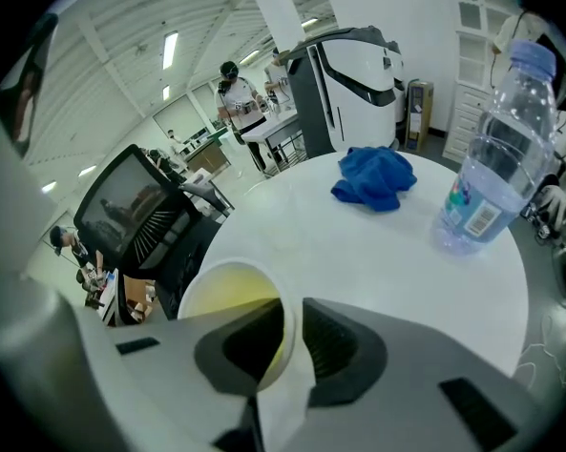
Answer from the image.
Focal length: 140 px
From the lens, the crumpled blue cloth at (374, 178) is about 154 mm away.
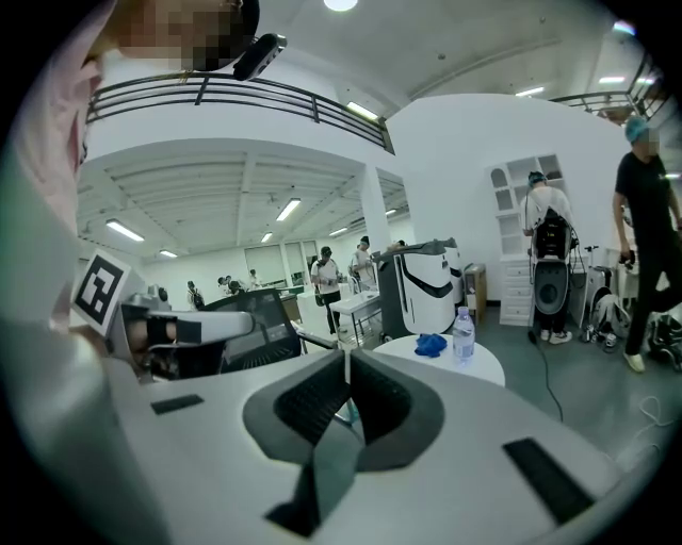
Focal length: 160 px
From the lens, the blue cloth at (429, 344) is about 525 mm away.
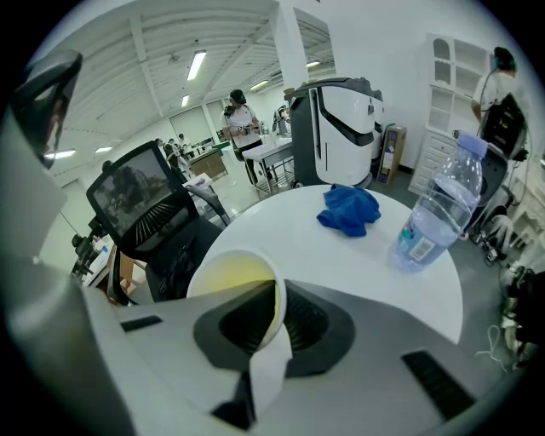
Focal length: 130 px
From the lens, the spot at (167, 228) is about 594 mm away.
